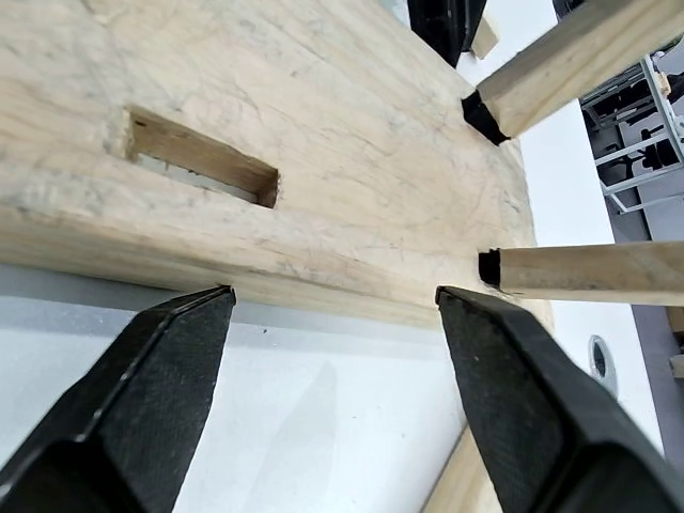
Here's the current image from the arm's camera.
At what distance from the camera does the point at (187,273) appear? 8.6 centimeters
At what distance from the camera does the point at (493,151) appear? 19.1 centimeters
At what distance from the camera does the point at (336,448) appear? 11.8 centimeters
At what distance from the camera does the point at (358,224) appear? 11.1 centimeters
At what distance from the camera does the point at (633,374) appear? 31.8 centimeters
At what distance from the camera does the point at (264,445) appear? 10.4 centimeters
